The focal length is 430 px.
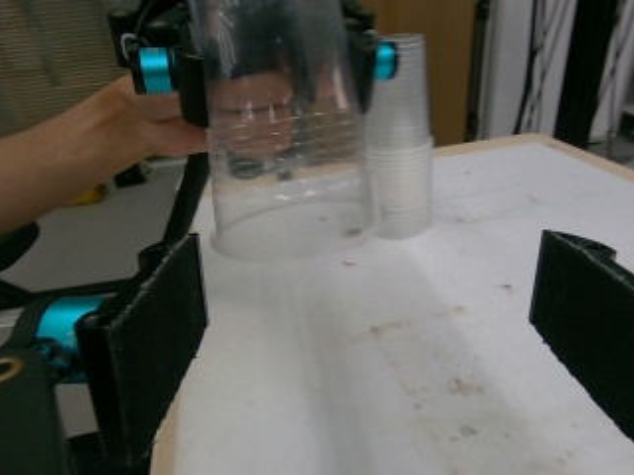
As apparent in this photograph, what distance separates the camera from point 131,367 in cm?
6.6

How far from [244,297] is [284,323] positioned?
0.051 m

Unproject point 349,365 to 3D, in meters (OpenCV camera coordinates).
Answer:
(0.022, 0.086, 0.289)

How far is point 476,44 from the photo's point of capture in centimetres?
186.0

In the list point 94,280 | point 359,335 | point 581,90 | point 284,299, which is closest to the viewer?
point 359,335

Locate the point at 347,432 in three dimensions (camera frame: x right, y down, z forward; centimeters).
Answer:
(1.8, 11.2, 24.6)

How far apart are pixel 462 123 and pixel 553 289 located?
82.96 inches

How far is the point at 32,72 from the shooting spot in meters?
2.089

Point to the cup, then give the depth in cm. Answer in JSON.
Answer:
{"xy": [286, 139], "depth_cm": 12.5}

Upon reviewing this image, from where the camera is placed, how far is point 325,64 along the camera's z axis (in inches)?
4.84

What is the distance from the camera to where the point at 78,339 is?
62mm

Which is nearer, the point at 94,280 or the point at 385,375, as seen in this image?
the point at 385,375

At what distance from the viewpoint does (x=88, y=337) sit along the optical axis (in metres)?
0.061

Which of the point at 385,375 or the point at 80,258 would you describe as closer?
the point at 385,375

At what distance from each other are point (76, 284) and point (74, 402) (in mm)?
659

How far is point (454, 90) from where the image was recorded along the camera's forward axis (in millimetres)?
1930

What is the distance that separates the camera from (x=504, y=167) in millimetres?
559

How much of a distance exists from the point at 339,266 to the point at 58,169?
23.8 centimetres
